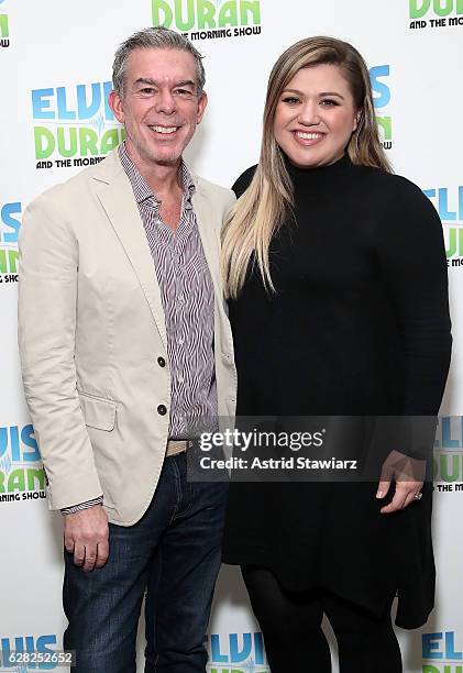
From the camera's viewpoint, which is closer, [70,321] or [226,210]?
[70,321]

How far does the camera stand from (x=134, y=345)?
62.8 inches

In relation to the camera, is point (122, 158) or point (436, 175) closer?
point (122, 158)

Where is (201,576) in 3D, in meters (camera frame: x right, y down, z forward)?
(-0.07, 0.55, 1.84)

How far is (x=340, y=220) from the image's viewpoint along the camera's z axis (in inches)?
62.9

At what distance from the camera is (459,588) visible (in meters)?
2.36

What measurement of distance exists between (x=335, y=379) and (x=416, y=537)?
15.0 inches

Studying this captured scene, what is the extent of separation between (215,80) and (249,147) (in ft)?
0.65

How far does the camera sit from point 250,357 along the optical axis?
1.68 meters

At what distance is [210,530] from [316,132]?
886 millimetres

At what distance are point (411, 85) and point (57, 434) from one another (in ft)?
4.33

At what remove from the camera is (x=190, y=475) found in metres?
1.72

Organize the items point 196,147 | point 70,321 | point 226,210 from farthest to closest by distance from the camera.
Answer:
point 196,147
point 226,210
point 70,321

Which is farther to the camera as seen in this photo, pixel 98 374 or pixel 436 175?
pixel 436 175

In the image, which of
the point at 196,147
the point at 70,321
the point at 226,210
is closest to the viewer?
the point at 70,321

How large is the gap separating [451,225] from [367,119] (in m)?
0.66

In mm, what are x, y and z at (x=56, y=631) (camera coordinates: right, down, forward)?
(-517, 873, 2393)

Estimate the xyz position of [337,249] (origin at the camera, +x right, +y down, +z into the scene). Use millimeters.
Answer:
(207, -171, 1585)

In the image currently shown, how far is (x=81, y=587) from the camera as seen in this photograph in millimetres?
1653

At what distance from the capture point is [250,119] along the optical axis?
2.16 meters

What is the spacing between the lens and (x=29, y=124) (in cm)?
216

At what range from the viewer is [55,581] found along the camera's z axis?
7.79 ft

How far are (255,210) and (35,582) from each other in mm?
1330
